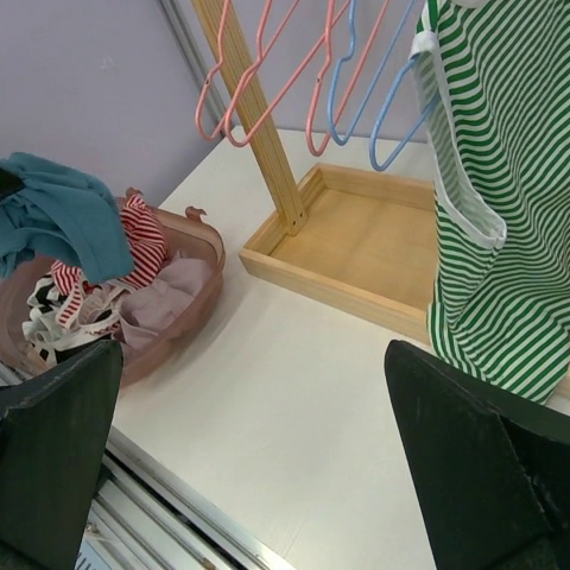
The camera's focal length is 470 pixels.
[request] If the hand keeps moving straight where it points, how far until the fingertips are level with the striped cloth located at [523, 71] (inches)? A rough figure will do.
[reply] Along the gripper's pointing direction, the striped cloth located at [523, 71] lies ahead of the fingertips by 12 in.
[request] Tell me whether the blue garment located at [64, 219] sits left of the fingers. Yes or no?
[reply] Yes
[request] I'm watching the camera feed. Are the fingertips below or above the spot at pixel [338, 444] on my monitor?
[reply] The fingertips appear above the spot at pixel [338, 444] in the frame.
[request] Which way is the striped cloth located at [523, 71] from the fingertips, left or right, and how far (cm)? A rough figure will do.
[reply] To be in line with the striped cloth located at [523, 71], the fingertips should slide 23 cm right.
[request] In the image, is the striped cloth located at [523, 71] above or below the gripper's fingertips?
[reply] The striped cloth located at [523, 71] appears above the gripper's fingertips in the image.
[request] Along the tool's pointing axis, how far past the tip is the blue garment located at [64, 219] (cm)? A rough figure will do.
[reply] Only counting the approach direction, the blue garment located at [64, 219] is forward of the fingertip plane by 32 cm.
